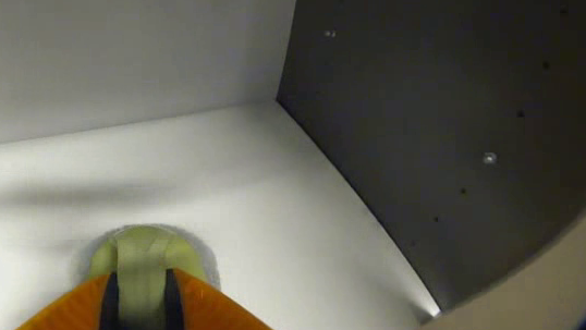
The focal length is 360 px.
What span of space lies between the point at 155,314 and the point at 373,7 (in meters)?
0.236

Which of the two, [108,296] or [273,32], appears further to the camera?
[273,32]

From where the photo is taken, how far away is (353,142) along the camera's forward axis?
281 millimetres

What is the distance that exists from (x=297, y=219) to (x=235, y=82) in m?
0.157

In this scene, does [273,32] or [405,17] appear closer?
[405,17]

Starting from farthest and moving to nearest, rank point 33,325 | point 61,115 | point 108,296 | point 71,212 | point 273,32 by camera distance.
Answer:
point 273,32, point 61,115, point 71,212, point 108,296, point 33,325

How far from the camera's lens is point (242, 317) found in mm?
113

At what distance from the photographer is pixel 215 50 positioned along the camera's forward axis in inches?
10.91

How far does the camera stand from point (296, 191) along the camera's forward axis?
0.910 feet

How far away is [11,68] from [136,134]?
0.418ft

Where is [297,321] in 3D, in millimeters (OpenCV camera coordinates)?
(14, 109, 199)

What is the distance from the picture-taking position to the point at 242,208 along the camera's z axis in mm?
252

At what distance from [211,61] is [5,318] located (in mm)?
275

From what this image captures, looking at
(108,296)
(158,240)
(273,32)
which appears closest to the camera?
(108,296)

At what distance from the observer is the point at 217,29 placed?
0.262 m

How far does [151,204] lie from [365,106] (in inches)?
6.94

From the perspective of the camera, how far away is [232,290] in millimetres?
203

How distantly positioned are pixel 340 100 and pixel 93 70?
7.90 inches

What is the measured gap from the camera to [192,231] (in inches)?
8.89

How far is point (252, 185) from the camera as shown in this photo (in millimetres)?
271

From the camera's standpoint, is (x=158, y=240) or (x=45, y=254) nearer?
(x=158, y=240)

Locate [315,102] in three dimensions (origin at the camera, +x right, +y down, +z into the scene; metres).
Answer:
(0.022, -0.061, 0.310)

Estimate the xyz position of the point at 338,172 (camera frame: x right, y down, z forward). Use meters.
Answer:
(0.040, 0.008, 0.304)
